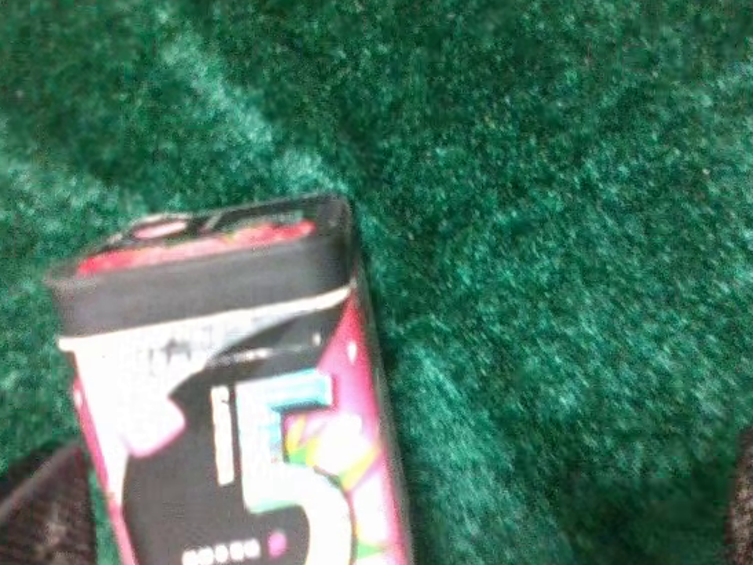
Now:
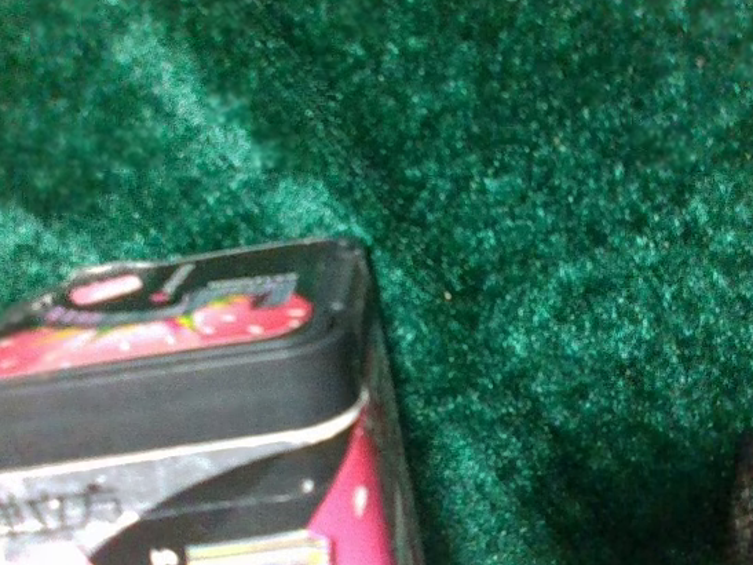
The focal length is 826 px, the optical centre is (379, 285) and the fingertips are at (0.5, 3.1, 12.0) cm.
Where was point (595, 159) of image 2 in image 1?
[515, 133]
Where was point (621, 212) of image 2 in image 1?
[536, 172]
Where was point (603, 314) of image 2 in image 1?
[527, 251]
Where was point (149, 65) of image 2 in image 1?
[189, 66]
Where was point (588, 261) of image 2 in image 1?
[514, 209]
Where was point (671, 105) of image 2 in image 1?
[567, 92]
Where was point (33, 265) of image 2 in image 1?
[98, 219]
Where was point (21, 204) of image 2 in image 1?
[90, 173]
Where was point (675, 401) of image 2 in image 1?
[582, 316]
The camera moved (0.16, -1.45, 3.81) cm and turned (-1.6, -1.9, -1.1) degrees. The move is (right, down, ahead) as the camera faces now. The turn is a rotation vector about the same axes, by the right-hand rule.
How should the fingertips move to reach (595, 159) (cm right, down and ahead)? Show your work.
In image 1: (515, 133)
Lens distortion: small
Corrected for the turn = (515, 133) rotated by (1.6, 1.9, 1.1) degrees = (547, 111)
Shift in x = 547 - 595 = -48 px
Pixels from centre = 547 - 379 = 168 px
Depth = (focal length * move right - pixels from centre * move ahead) / shift = (826 * 0.16 - 168 * 3.81) / (-48) = (132.16 - 640.08) / (-48) = -507.92 / (-48) = 10.6 cm
Right of the camera = (x - centre x) * depth / focal length = (595 - 379) * 10.6 / 826 = 2.8 cm
Down from the camera = (y - centre y) * depth / focal length = (159 - 285) * 10.6 / 826 = -1.6 cm
From the fingertips = (right, down, depth) - fingertips = (2.8, -1.6, 10.6) - (0.5, 3.1, 12.0) = (2.3, -4.7, -1.4) cm
Between the fingers? no
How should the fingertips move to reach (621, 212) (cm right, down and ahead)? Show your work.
In image 1: (536, 172)
Lens distortion: small
Corrected for the turn = (536, 172) rotated by (1.6, 1.9, 1.1) degrees = (568, 151)
Shift in y = 151 - 212 = -61 px
Pixels from centre = 151 - 285 = -134 px
Depth = (focal length * move down - pixels from centre * move ahead) / shift = (826 * (-1.45) - (-134) * 3.81) / (-61) = (-1197.7 - (-510.54)) / (-61) = -687.16 / (-61) = 11.3 cm
Right of the camera = (x - centre x) * depth / focal length = (621 - 379) * 11.3 / 826 = 3.3 cm
Down from the camera = (y - centre y) * depth / focal length = (212 - 285) * 11.3 / 826 = -1.0 cm
From the fingertips = (right, down, depth) - fingertips = (3.3, -1.0, 11.3) - (0.5, 3.1, 12.0) = (2.8, -4.1, -0.7) cm
Between the fingers? no
